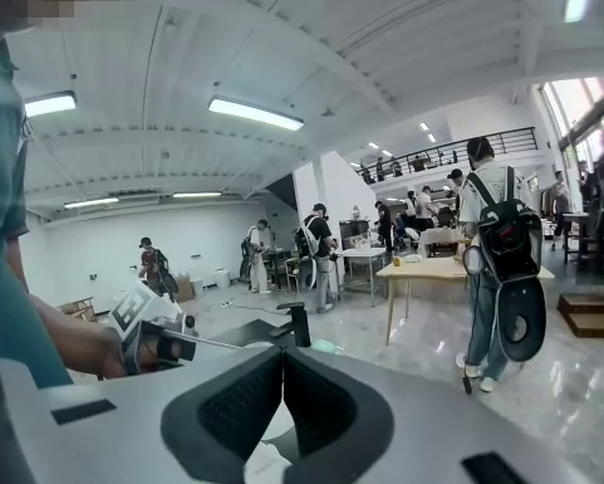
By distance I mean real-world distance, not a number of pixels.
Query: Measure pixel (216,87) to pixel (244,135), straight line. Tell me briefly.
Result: Close to 1.13 metres.
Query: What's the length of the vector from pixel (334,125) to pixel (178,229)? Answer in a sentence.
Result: I'd say 4.34 metres.
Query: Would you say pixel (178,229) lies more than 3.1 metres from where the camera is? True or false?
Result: True
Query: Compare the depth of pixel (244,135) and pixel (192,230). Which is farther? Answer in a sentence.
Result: Pixel (192,230) is further.
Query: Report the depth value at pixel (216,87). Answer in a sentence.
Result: It's roughly 1.58 metres from the lens.
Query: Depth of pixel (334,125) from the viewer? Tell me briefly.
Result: 2.86 metres, roughly.
